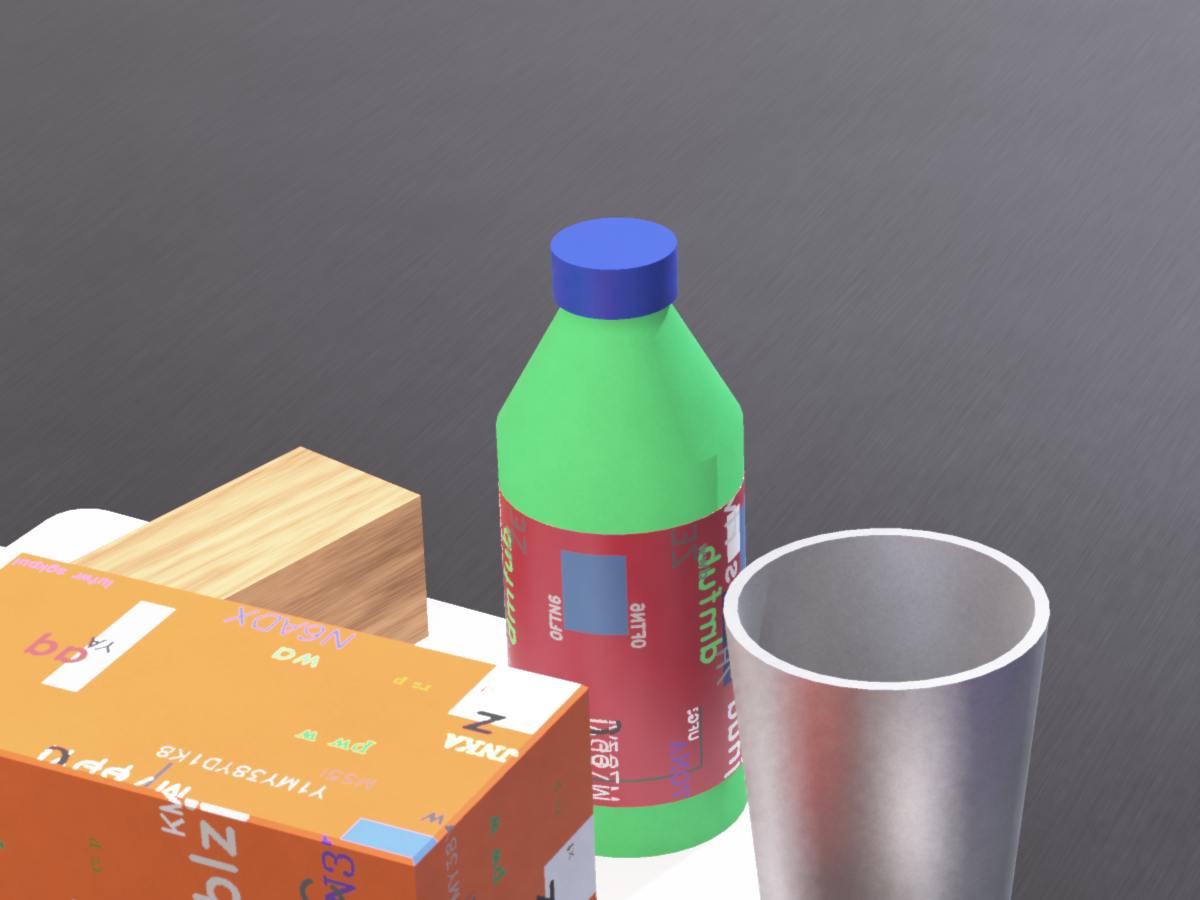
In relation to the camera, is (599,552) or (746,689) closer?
(746,689)

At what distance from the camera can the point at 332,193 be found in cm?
131.1

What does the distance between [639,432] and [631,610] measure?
0.05 metres

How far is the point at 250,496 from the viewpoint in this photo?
3.322 feet

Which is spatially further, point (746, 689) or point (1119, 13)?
point (1119, 13)

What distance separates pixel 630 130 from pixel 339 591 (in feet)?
1.30

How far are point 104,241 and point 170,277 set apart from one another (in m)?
0.04

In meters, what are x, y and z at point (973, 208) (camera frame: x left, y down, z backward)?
(-0.128, -0.083, -1.281)

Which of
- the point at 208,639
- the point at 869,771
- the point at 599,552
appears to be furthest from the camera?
the point at 599,552

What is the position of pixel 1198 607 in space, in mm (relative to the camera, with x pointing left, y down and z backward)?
(-166, 44, -1033)

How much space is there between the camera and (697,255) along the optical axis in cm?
125.4

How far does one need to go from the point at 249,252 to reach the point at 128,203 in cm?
6.5

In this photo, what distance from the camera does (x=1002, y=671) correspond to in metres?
0.79

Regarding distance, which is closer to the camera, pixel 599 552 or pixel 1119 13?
pixel 599 552

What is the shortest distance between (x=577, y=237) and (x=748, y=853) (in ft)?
0.53

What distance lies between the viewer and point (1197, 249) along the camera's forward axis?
1245mm

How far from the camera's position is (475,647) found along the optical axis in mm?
1024

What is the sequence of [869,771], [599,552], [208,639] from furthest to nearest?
[599,552], [869,771], [208,639]

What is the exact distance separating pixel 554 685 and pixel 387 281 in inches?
24.59

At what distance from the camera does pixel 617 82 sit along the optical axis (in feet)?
4.58

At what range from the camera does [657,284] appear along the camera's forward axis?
0.88 metres

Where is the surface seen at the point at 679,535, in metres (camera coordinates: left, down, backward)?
(-0.019, 0.020, -0.891)

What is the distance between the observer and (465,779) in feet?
1.98
